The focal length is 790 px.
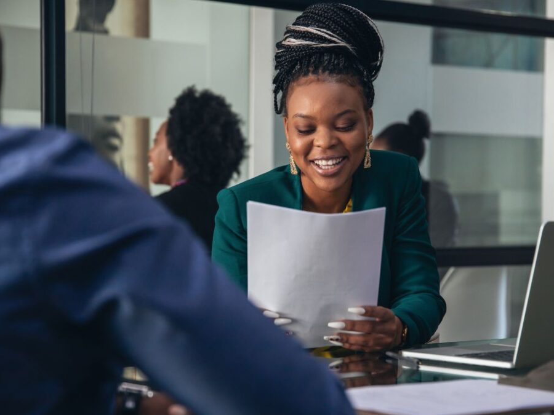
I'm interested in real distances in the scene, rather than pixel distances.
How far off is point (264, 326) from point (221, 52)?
329 centimetres

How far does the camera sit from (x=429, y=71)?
4.20 m

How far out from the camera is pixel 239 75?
3.79m

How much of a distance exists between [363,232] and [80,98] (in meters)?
2.07

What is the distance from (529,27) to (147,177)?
224cm

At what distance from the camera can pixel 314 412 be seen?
59cm

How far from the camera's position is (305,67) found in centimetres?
210

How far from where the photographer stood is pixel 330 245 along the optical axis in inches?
66.5

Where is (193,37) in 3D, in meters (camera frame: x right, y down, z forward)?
(-0.39, -0.80, 3.69)

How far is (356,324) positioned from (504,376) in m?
0.35

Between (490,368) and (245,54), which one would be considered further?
(245,54)

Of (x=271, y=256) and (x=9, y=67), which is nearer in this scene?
(x=271, y=256)

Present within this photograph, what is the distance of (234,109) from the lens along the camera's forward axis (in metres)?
3.78

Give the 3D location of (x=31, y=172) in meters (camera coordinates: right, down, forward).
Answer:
(-0.16, -0.02, 0.51)

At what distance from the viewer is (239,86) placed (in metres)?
3.79

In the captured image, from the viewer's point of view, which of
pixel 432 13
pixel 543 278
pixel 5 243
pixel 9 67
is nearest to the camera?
pixel 5 243

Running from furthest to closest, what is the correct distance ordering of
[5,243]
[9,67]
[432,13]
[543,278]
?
[432,13] → [9,67] → [543,278] → [5,243]

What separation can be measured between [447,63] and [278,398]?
389 centimetres

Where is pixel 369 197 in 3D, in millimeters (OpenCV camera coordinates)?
(250, -28, 2125)

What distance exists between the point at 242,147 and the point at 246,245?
5.36 ft

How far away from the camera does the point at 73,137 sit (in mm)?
556

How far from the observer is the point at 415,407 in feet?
3.73

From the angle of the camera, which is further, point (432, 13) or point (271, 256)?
point (432, 13)
